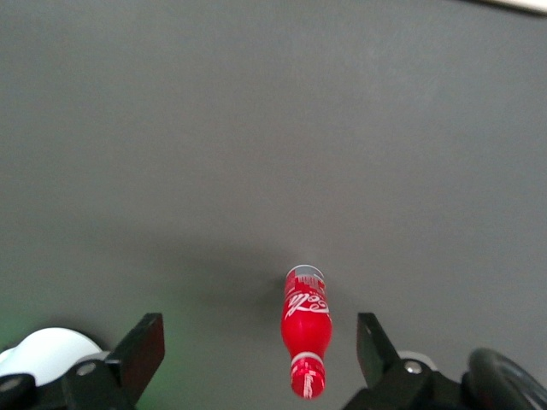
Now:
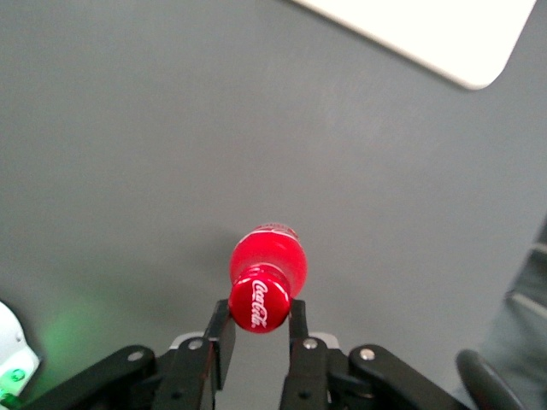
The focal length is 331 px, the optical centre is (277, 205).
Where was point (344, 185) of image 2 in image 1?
[401, 166]
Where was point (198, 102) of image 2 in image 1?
[222, 104]
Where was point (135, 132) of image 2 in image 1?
[163, 150]
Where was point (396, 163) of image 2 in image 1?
[461, 129]
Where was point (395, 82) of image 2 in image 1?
[448, 30]
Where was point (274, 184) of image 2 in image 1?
[321, 178]
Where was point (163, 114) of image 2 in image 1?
[188, 124]
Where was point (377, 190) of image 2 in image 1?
[442, 164]
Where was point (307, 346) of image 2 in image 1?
on the gripper
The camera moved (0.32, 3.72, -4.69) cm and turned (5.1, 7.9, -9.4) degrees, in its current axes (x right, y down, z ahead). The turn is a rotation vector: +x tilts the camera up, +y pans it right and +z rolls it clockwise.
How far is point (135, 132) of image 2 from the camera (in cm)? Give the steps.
In image 1: (163, 150)
Lens distortion: small
Corrected for the turn = (163, 150) rotated by (-5.1, -7.9, 9.4) degrees = (120, 155)
Shift in y = 155 - 132 = 23 px
Pixels from centre = 155 - 205 = -50 px
Depth = (focal length * move down - pixels from centre * move ahead) / shift = (331 * 3.72 - (-50) * (-4.69)) / 23 = (1231.32 - 234.5) / 23 = 996.82 / 23 = 43.3 cm
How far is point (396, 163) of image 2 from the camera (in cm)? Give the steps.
In image 1: (461, 129)
Lens distortion: small
Corrected for the turn = (461, 129) rotated by (-5.1, -7.9, 9.4) degrees = (410, 188)
Shift in y = 188 - 163 = 25 px
Pixels from centre = 188 - 205 = -17 px
Depth = (focal length * move down - pixels from centre * move ahead) / shift = (331 * 3.72 - (-17) * (-4.69)) / 25 = (1231.32 - 79.73) / 25 = 1151.59 / 25 = 46.1 cm
